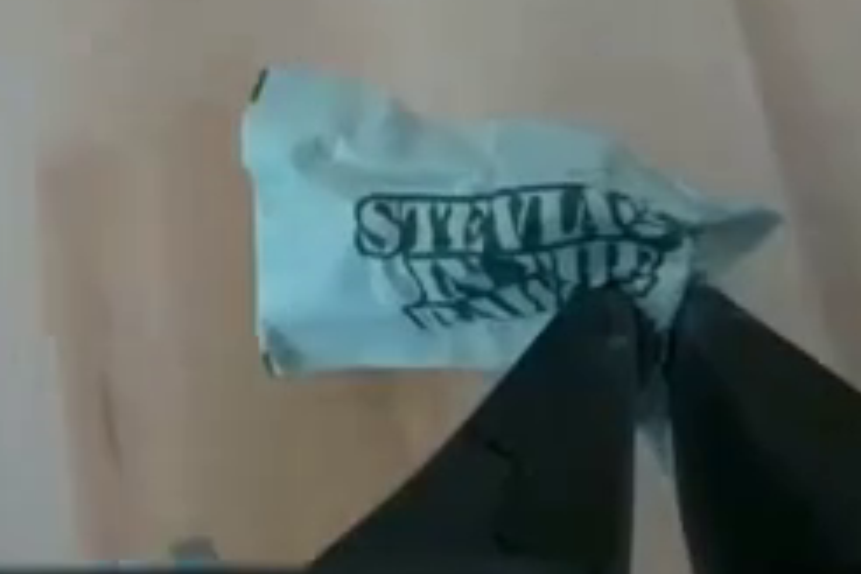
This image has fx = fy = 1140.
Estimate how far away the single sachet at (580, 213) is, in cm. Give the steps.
Actual size ~ 5.4 cm
Endpoints: (252, 224), (763, 208)
Apparent size = sqrt((763 - 252)**2 + (224 - 208)**2) = 511 px
Distance = focal length * actual size / apparent size = 1140 * 5.4 / 511 = 12.0 cm
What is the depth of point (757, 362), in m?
0.09
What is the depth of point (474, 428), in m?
0.07
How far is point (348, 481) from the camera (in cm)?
12.6
